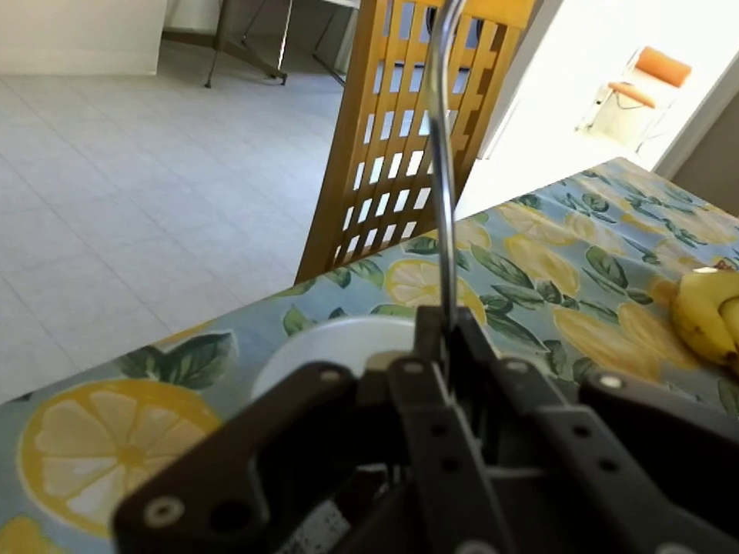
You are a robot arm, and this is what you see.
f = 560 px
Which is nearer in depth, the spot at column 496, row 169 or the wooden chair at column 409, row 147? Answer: wooden chair at column 409, row 147
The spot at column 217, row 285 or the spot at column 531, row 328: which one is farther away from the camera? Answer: spot at column 217, row 285
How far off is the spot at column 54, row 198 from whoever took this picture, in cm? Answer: 153.2
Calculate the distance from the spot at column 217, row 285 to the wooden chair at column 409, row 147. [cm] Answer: 81.9
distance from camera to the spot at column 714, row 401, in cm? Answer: 42.4
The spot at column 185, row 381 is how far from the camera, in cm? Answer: 25.4
